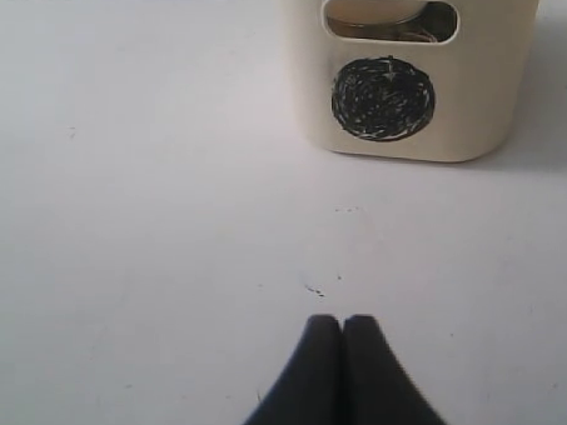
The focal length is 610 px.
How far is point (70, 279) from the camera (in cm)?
35.0
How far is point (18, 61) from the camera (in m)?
0.579
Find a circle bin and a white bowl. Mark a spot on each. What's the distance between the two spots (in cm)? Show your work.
Circle bin: pixel (428, 101), depth ≈ 38.5 cm
White bowl: pixel (369, 11), depth ≈ 37.9 cm
Difference in the image plane ≈ 6.6 cm
Depth difference = 38.5 - 37.9 = 0.6 cm
Straight-line distance = √(difference in the image plane² + depth difference²) = √(6.6² + 0.6²) = 6.6 cm
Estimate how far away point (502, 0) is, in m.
0.338
